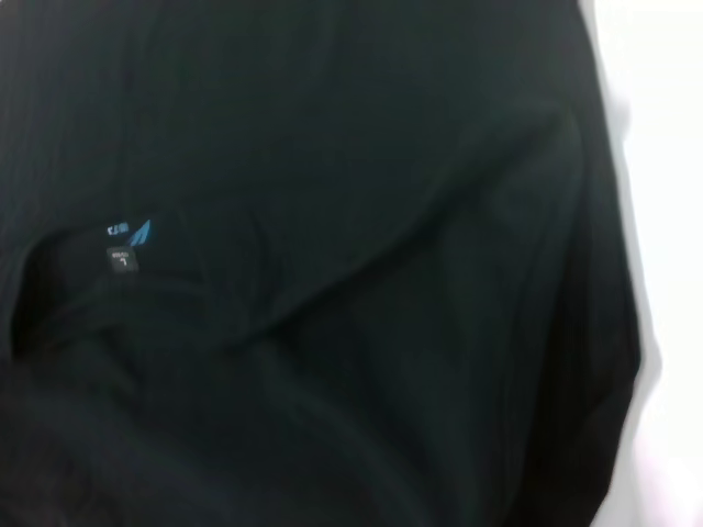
Operator: Distance of point <366, 280> from camera < 7.1 inches?
A. Yes
B. No
Robot: B
Operator: Distance of the neck label seen at <130, 233> from camera < 7 inches?
A. Yes
B. No
Robot: B
Operator: Distance of point <145, 32> from camera < 23 inches?
A. Yes
B. No
Robot: A
Operator: Distance of point <376, 483> from camera < 17 inches?
A. No
B. Yes
Robot: B
Operator: Distance of point <234, 346> from camera < 20 inches?
A. No
B. Yes
Robot: B
Operator: Distance of point <386, 392> from camera < 20 inches?
A. No
B. Yes
Robot: B
Operator: Tell me the distance between the camera and point <158, 122>.
A. 8 inches
B. 16 inches
Robot: B
